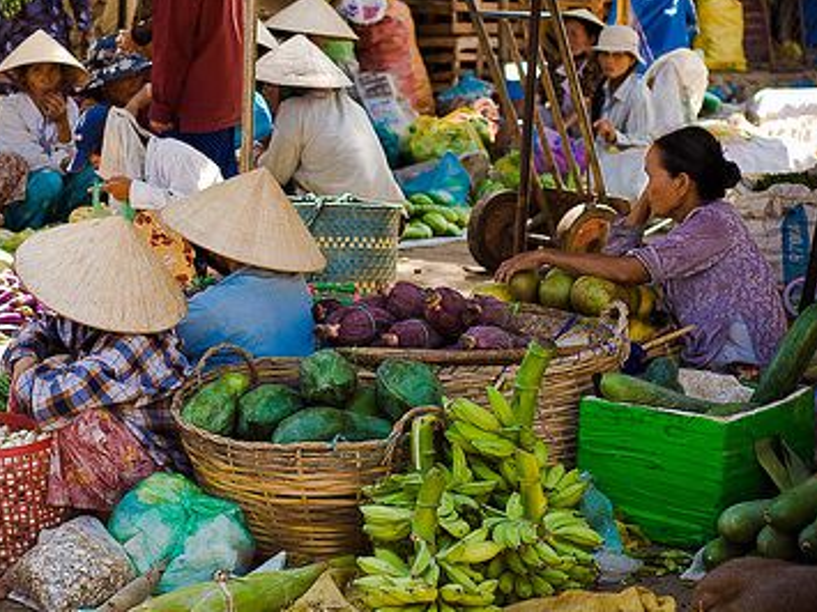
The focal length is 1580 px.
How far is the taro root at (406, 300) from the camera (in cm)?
499.2
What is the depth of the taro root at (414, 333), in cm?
479.3
